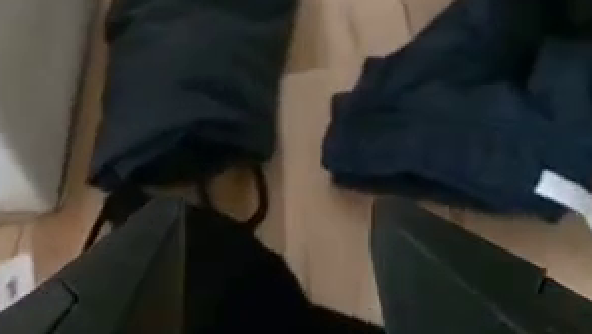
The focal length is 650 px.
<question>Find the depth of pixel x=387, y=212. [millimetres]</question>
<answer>103</answer>
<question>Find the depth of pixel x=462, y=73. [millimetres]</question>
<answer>355</answer>
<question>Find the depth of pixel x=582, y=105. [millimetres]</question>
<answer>321</answer>
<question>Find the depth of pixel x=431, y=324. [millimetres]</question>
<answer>86</answer>
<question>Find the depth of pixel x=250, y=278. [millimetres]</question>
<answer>327</answer>
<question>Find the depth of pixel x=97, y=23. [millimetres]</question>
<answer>541</answer>
